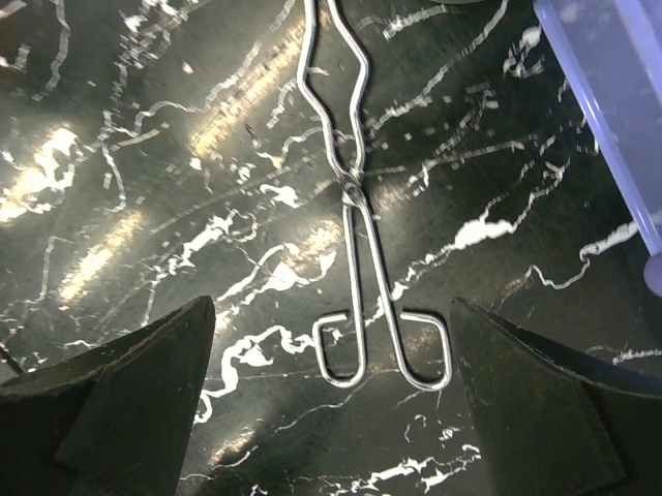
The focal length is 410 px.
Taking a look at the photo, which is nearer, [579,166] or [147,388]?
[147,388]

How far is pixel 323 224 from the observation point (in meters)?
0.22

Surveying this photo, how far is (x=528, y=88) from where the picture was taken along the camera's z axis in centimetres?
17.0

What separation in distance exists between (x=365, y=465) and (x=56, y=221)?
0.26 meters

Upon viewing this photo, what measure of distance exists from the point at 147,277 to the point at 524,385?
23.8cm

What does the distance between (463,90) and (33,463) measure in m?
0.19

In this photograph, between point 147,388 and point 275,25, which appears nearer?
point 147,388

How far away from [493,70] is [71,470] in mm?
191

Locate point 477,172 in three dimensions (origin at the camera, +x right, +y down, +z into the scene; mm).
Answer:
(66, -37, 186)

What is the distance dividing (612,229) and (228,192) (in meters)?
0.19

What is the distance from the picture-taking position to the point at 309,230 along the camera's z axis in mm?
219

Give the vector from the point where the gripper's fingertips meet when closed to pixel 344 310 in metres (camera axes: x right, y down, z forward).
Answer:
(0.007, 0.013, 0.080)

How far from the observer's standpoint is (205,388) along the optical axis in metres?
0.28

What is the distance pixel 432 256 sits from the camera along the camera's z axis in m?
0.20

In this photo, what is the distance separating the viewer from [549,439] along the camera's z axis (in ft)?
0.26

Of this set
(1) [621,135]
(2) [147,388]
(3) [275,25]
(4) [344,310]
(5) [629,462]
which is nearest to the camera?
(5) [629,462]

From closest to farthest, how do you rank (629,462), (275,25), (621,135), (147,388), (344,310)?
1. (629,462)
2. (147,388)
3. (621,135)
4. (275,25)
5. (344,310)

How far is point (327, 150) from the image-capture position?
0.660 ft

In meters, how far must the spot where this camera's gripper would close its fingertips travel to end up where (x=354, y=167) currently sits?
0.08

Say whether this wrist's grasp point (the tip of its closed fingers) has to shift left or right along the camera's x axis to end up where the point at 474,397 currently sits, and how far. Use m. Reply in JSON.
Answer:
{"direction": "right", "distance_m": 0.044}

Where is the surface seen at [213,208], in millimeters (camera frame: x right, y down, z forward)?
(-69, -25, 231)

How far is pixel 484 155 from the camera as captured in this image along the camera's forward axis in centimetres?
18.3

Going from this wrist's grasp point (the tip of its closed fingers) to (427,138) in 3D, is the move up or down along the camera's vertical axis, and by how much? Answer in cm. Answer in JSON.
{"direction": "up", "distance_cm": 7.2}

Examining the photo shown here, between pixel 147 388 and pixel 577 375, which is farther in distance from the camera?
pixel 147 388

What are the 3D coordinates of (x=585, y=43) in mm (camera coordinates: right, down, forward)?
(99, -83, 158)

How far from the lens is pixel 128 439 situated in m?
0.09

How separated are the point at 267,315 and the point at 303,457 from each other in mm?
109
